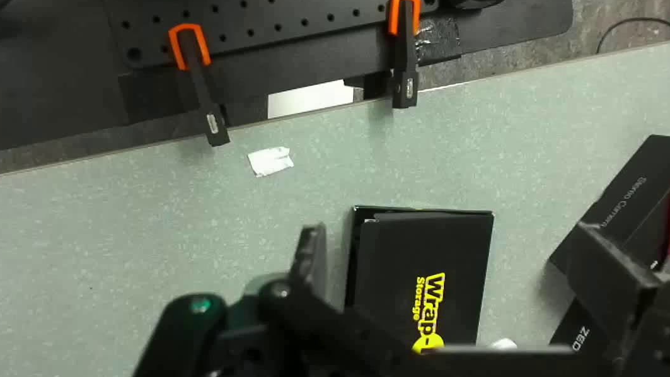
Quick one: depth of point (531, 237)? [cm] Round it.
54 cm
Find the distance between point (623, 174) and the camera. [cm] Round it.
54 cm
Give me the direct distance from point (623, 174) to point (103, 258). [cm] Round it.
58 cm
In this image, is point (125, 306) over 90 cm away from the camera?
no
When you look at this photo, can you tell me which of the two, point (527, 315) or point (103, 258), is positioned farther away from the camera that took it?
point (527, 315)
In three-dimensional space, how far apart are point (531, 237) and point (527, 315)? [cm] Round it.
10 cm
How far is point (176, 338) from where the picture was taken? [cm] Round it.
10 cm
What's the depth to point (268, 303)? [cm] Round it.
11 cm
